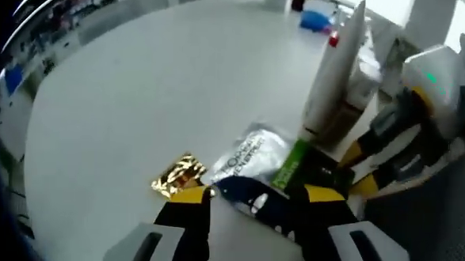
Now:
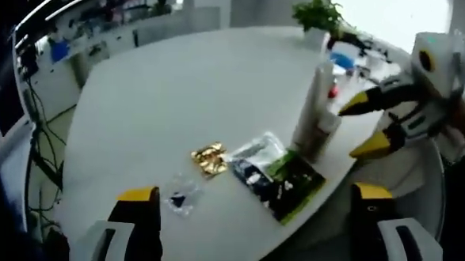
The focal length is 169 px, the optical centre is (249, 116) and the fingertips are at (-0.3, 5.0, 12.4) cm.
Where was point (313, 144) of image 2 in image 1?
[336, 126]
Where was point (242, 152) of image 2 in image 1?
[228, 161]
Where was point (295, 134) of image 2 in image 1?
[306, 116]
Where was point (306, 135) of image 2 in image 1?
[326, 116]
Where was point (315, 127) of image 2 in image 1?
[342, 103]
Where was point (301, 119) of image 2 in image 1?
[317, 94]
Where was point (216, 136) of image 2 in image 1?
[184, 146]
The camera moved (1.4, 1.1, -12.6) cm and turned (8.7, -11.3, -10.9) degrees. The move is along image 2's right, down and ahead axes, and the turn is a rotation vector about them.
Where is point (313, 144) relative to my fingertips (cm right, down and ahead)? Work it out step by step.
Same point in image 1: (336, 126)
Lens distortion: small
Corrected for the turn = (336, 126) rotated by (-8.7, 11.3, 10.9) degrees = (380, 178)
Shift in x = 380 - 313 = 67 px
Pixels from centre = 380 - 249 = 131 px
Depth = (focal length * move right - pixels from centre * move ahead) / shift = (169 * 1.4 - 131 * (-12.6)) / 67 = (236.6 - (-1650.6)) / 67 = 1887.2 / 67 = 28.2 cm
Right of the camera ~ 11.4 cm
Down from the camera ~ 5.0 cm
Offset = (right, down, depth) - fingertips = (11.4, 5.0, 28.2) - (-0.3, 5.0, 12.4) = (11.7, 0.0, 15.8) cm
If I closed now, would that point be between the fingertips? no
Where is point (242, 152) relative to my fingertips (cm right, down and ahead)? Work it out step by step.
Same point in image 1: (228, 161)
Lens distortion: small
Corrected for the turn = (228, 161) rotated by (-8.7, 11.3, 10.9) degrees = (250, 187)
Shift in y = 187 - 152 = 35 px
Pixels from centre = 187 - 116 = 71 px
Depth = (focal length * move down - pixels from centre * move ahead) / shift = (169 * 1.1 - 71 * (-12.6)) / 35 = (185.9 - (-894.6)) / 35 = 1080.5 / 35 = 30.9 cm
Right of the camera = (x - centre x) * depth / focal length = (242 - 249) * 30.9 / 169 = -1.3 cm
Down from the camera = (y - centre y) * depth / focal length = (152 - 116) * 30.9 / 169 = 6.6 cm
Offset = (right, down, depth) - fingertips = (-1.3, 6.6, 30.9) - (-0.3, 5.0, 12.4) = (-1.0, 1.6, 18.5) cm
If I closed now, would that point be between the fingertips? no
